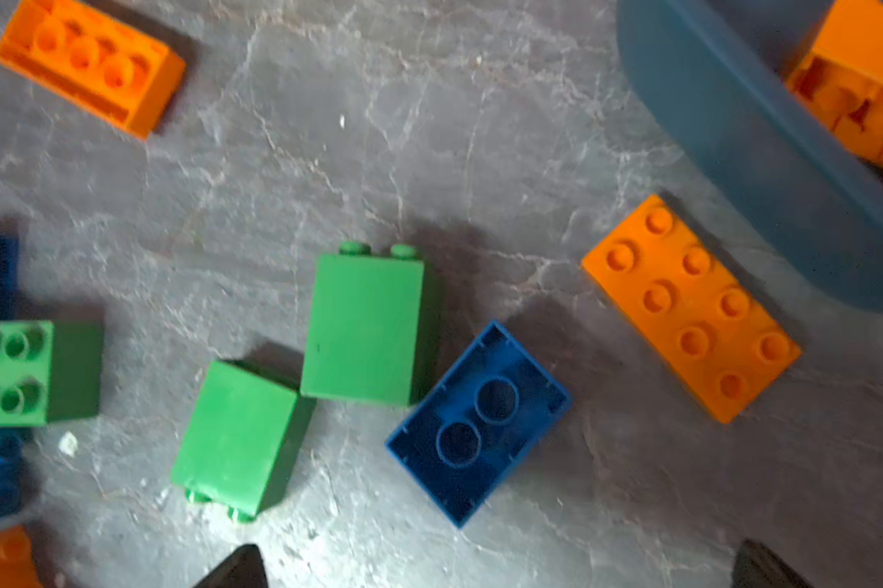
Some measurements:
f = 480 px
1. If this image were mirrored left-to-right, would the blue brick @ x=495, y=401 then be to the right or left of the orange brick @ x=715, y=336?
right
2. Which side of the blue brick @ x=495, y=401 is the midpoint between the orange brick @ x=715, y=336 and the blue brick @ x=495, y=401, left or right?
right
